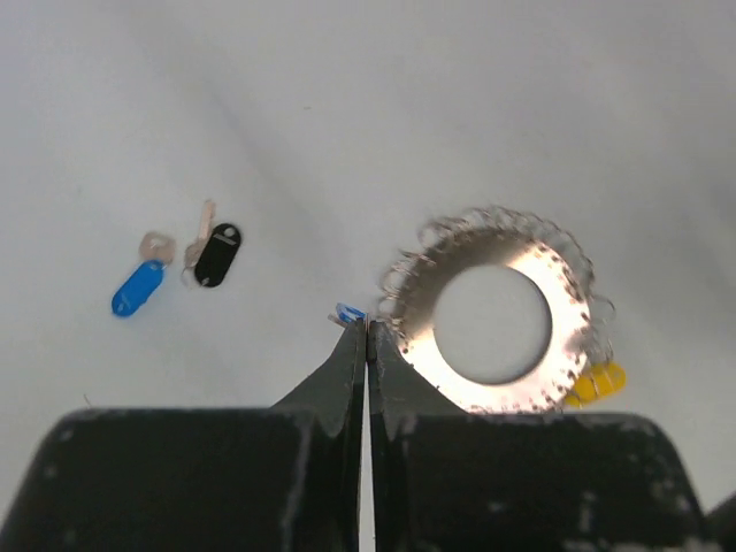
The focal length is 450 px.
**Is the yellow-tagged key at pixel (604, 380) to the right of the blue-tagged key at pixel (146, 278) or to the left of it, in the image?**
right

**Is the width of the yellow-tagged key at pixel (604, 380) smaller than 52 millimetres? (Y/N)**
Y

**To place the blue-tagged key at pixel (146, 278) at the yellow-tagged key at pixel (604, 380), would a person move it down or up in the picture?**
down

